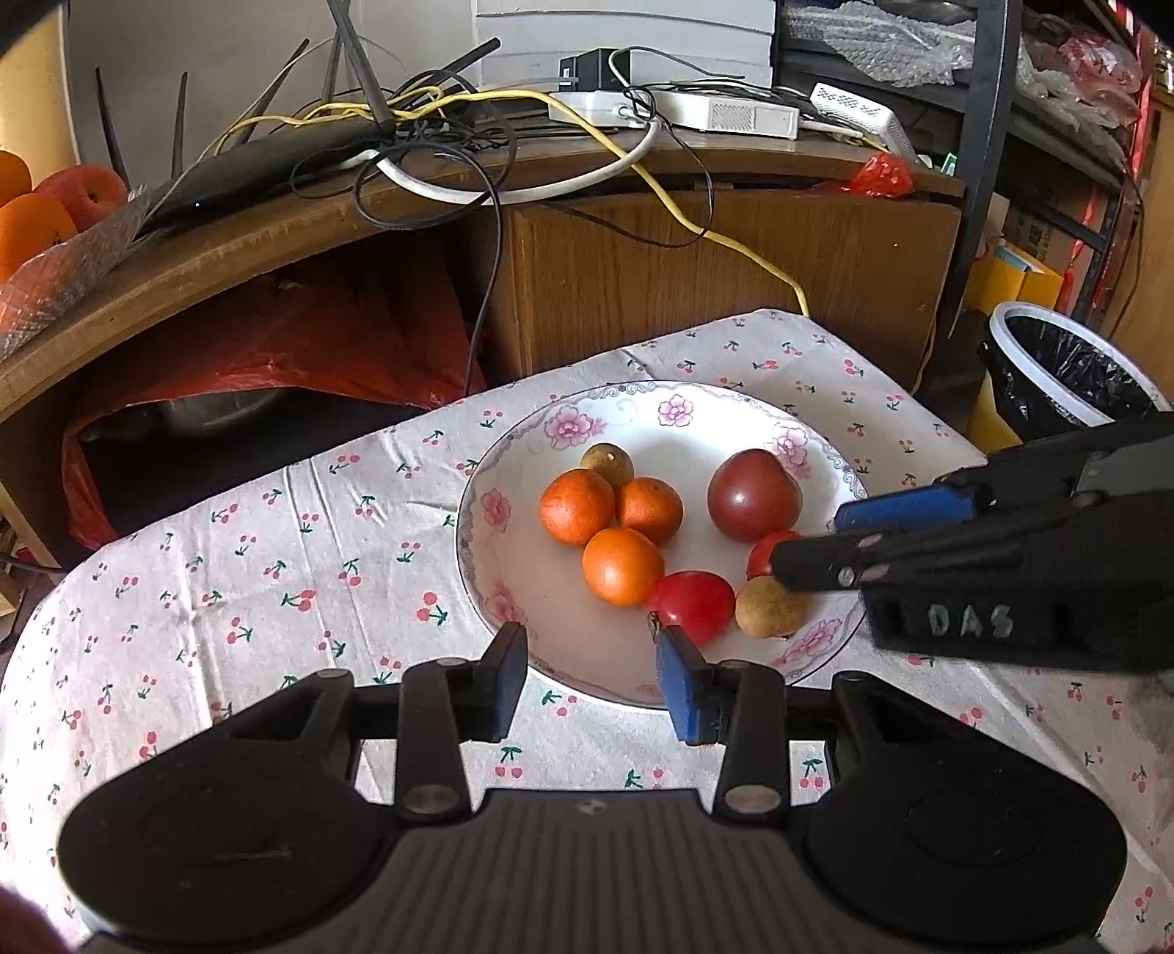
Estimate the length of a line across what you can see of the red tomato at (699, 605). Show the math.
Actual size ≈ 3.2 cm
Opposite edges: (660, 580), (728, 623)
Apparent size = √((728 − 660)² + (623 − 580)²) = 80 px
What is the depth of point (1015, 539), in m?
0.09
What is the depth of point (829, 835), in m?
0.05
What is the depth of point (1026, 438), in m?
0.40
